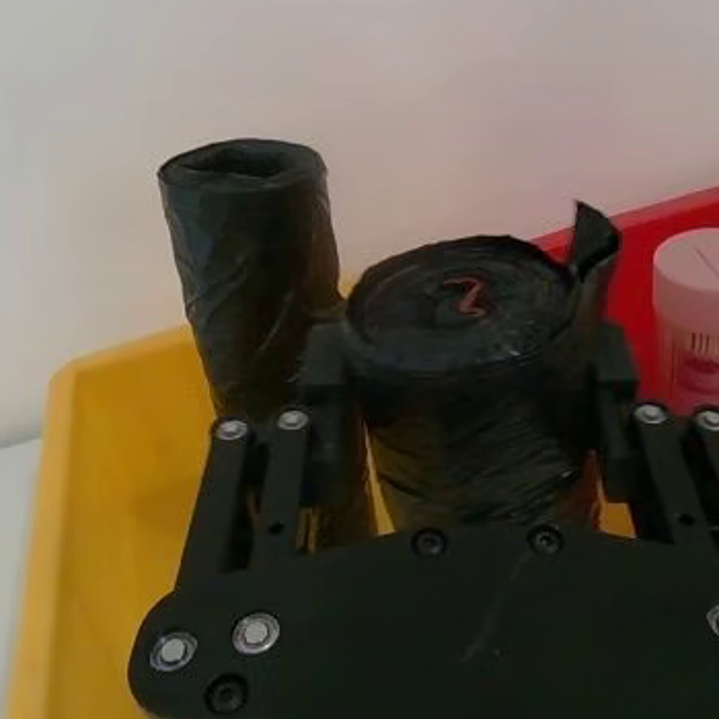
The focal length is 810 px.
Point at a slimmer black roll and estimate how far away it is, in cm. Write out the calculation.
Location: (249, 284)
Opposite edges: (181, 291), (338, 261)
Size in the image = √((338 - 181)² + (291 - 261)²) = 160 px
Actual size ≈ 4.8 cm
Distance from the camera = focal length · actual size / size in the image = 810 · 4.8 / 160 = 24.3 cm
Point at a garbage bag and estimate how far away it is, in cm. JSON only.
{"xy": [467, 407], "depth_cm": 15.4}
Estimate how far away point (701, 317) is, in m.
0.317
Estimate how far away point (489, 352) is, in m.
0.153
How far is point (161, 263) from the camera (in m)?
0.371
